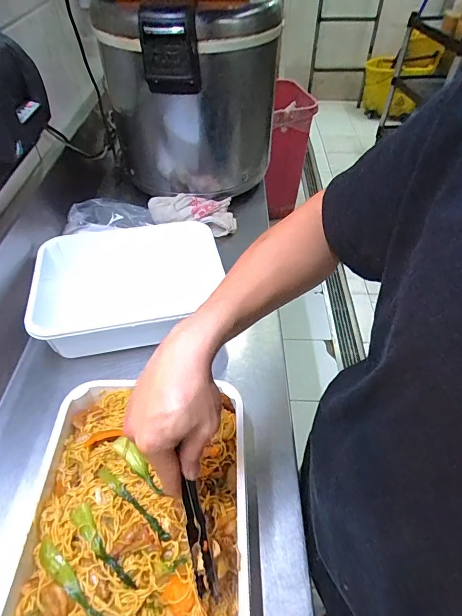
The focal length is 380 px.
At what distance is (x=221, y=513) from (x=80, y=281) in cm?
48.2

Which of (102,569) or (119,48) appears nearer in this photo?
(102,569)

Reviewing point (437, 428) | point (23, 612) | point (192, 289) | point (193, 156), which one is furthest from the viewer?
point (193, 156)

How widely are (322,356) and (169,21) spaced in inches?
51.69

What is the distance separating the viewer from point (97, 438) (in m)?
0.447

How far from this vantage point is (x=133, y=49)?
2.123 feet

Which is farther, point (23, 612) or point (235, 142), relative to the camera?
point (235, 142)

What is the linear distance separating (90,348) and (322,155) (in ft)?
7.709

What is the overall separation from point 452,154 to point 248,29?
577 millimetres

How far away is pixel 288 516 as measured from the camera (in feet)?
1.478

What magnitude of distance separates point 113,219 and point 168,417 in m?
0.564

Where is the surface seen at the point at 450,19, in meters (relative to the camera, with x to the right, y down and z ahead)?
(1.133, -1.491, 1.936)

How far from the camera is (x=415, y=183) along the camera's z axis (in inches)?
10.62

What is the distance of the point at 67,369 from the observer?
58.2 centimetres

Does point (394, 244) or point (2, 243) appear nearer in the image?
point (394, 244)

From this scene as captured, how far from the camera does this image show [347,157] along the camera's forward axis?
2656mm

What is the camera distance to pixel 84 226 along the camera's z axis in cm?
73.8

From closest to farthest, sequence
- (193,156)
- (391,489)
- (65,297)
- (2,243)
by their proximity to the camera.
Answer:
(391,489) < (2,243) < (65,297) < (193,156)

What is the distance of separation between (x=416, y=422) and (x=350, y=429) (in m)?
0.091

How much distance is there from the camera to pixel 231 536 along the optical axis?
40.3cm

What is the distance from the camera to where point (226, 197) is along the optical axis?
0.846 m

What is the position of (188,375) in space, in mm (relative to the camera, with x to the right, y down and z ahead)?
(-34, 55, 305)

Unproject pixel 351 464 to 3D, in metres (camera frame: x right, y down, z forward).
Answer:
(0.103, 0.134, 0.320)
